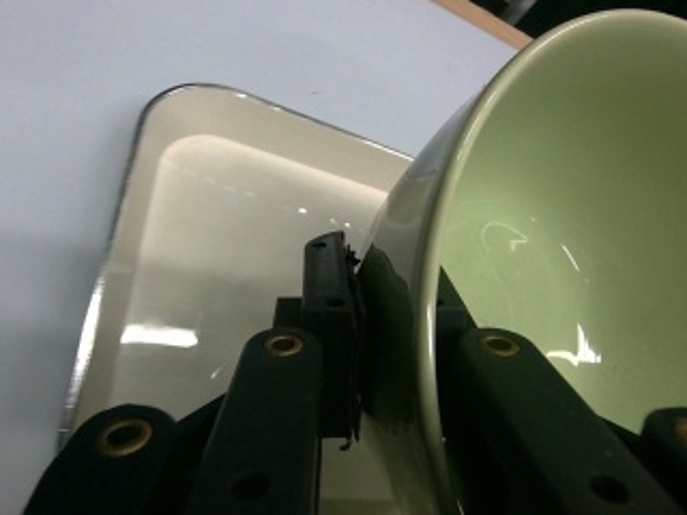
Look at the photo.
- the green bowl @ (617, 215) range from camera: 13.9 cm.
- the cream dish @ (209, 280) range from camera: 14.3 cm.
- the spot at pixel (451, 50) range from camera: 32.2 cm.
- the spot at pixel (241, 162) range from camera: 17.4 cm.
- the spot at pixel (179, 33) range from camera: 19.4 cm.
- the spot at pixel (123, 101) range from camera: 16.2 cm.
